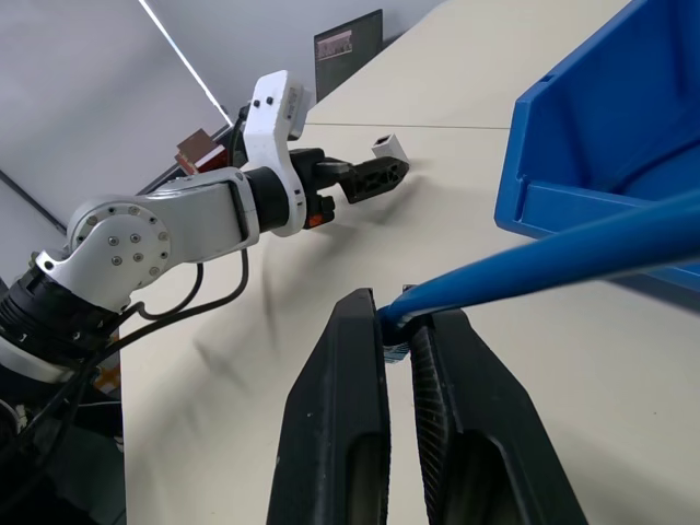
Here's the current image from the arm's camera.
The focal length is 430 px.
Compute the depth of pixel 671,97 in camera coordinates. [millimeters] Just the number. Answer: 231
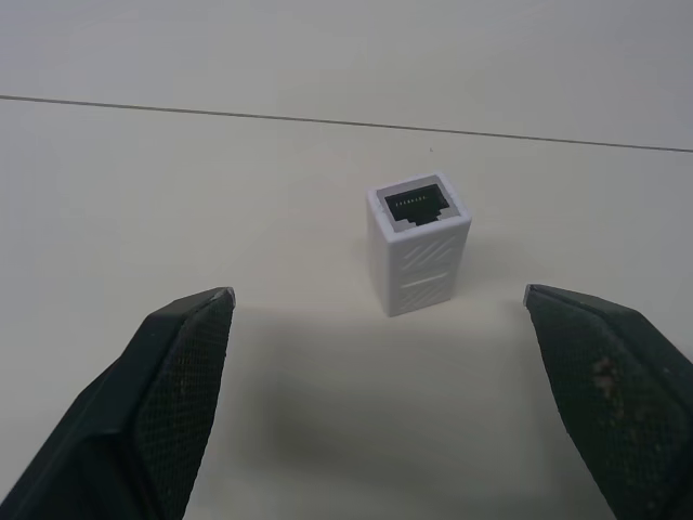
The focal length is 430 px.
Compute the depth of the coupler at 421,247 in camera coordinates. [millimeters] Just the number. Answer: 92
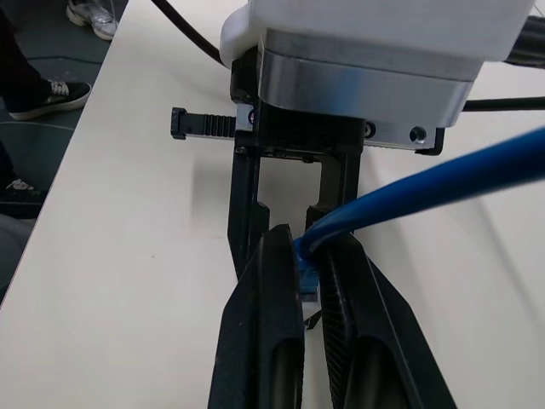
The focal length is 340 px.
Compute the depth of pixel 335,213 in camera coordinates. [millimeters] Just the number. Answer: 69
